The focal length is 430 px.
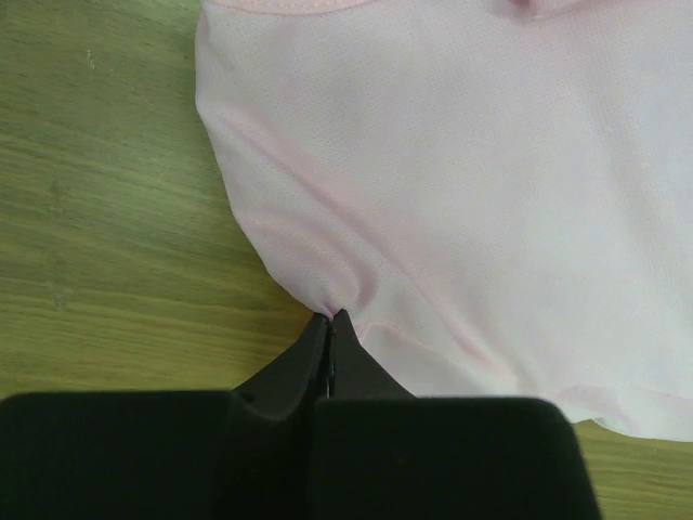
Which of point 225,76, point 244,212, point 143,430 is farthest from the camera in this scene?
point 244,212

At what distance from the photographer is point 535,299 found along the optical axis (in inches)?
7.71

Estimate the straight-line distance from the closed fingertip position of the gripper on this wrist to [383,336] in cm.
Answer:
5.1

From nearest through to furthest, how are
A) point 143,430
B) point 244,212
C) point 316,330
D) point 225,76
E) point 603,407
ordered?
point 143,430
point 316,330
point 225,76
point 244,212
point 603,407

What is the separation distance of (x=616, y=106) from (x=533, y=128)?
0.034m

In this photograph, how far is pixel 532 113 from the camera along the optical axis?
0.161 metres

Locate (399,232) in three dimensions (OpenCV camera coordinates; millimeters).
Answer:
(20, -13, 174)

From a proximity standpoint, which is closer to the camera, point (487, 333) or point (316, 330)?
point (316, 330)

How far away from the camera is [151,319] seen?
0.174m

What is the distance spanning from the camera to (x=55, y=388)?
181 mm

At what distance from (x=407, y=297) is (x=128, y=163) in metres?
0.120

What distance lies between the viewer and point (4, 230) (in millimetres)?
150

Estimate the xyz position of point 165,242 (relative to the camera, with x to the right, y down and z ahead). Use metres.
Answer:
(-0.070, -0.009, 0.161)

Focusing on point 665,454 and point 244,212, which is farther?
point 665,454

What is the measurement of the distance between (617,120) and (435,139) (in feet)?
0.245

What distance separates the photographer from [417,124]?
15.7 centimetres

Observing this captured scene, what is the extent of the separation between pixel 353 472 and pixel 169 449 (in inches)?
0.53

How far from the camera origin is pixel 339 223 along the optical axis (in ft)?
0.551

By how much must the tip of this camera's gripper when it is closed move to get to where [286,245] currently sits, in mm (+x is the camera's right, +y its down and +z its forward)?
(-18, -27, 18)

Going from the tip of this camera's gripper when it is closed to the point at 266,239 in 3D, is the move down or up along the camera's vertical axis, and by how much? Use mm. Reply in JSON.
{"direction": "up", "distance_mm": 29}

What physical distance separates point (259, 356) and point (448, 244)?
0.097 metres

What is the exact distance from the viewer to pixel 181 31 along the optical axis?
0.133m

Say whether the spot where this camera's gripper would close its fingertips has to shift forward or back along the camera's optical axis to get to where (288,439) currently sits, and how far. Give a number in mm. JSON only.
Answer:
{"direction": "back", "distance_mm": 104}

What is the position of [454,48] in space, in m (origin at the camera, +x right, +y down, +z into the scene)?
(0.036, -0.075, 0.146)

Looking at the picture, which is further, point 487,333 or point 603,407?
point 603,407

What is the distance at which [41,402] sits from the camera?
0.109 feet

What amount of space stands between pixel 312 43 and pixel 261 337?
11.7 centimetres
